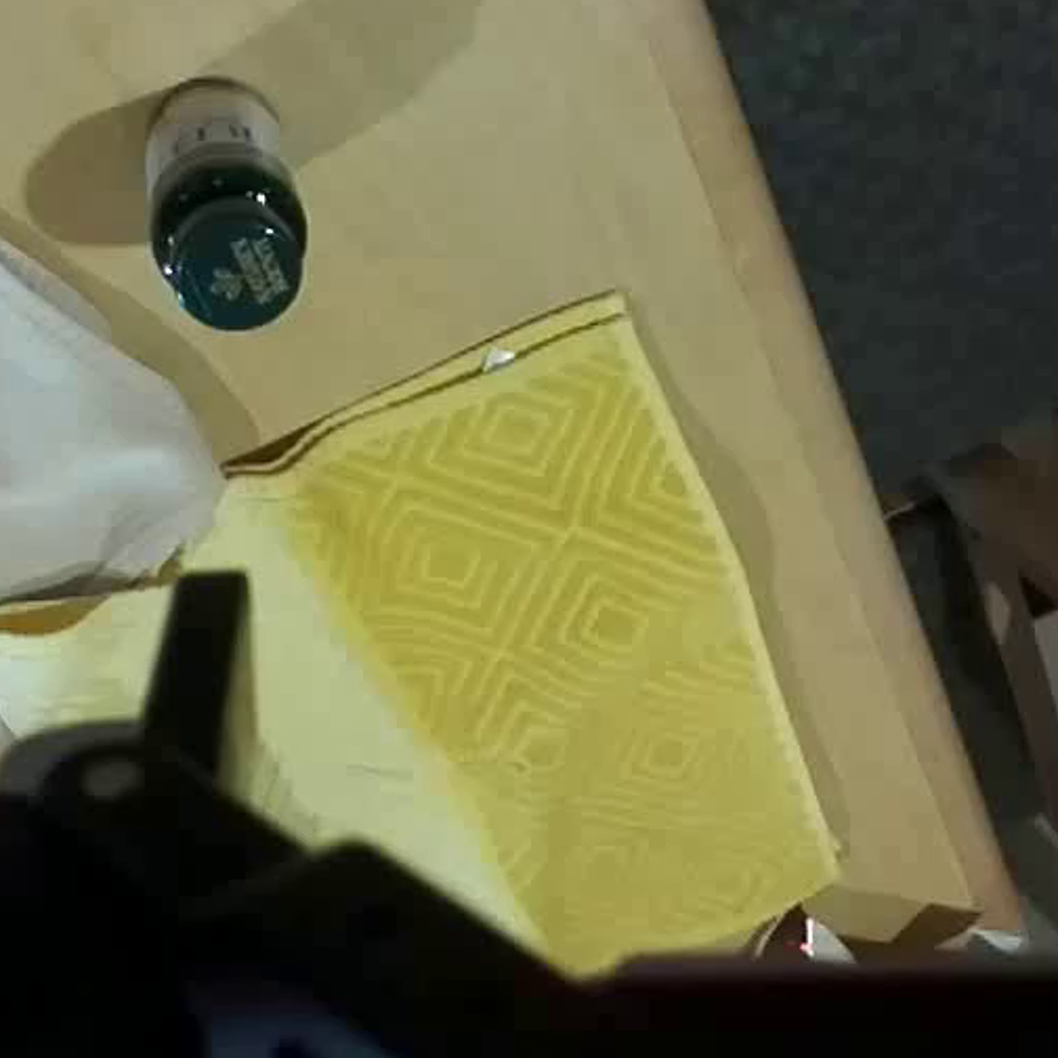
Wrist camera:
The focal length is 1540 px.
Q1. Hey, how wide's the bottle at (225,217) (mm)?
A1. 46

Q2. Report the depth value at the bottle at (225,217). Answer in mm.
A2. 459

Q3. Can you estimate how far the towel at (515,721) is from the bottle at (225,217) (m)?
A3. 0.335

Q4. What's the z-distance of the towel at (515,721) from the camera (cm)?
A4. 71.4

